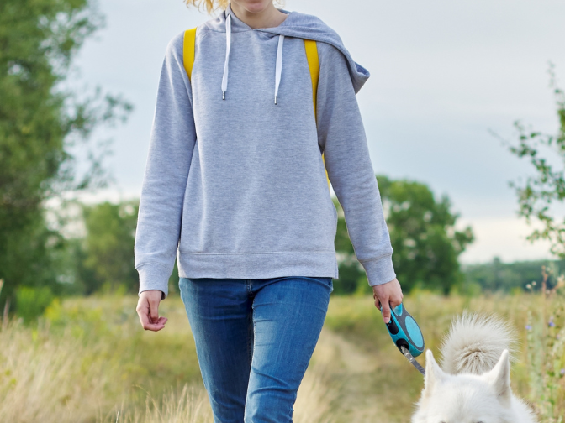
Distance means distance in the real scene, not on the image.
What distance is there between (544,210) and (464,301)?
517 inches

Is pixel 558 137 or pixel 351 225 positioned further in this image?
pixel 558 137

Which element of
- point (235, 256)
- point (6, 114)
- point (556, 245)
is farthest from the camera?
point (6, 114)

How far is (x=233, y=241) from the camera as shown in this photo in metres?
2.97

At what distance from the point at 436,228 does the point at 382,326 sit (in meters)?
39.3

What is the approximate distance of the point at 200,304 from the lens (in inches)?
120

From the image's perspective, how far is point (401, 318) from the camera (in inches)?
128

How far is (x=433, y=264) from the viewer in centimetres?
6059

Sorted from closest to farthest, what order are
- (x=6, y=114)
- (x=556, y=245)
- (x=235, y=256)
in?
(x=235, y=256) → (x=556, y=245) → (x=6, y=114)

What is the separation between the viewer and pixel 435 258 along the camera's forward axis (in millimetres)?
60729

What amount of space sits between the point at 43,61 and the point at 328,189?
58.8ft

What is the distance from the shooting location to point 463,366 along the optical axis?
3.84 meters

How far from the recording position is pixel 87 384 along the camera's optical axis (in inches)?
325

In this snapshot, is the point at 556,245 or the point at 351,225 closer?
the point at 351,225

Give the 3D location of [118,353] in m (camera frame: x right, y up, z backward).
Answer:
(-1.88, -1.66, -10.51)

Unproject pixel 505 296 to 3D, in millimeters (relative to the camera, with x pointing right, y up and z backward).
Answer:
(2590, -991, -10231)

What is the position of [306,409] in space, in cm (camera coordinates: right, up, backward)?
(20, -165, -739)

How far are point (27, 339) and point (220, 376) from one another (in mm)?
6333

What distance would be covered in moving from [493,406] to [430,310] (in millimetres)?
17578

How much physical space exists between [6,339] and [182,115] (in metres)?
6.11

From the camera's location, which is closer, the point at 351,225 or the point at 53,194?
the point at 351,225

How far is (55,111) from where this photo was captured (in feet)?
63.7

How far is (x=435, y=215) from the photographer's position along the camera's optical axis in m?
62.9
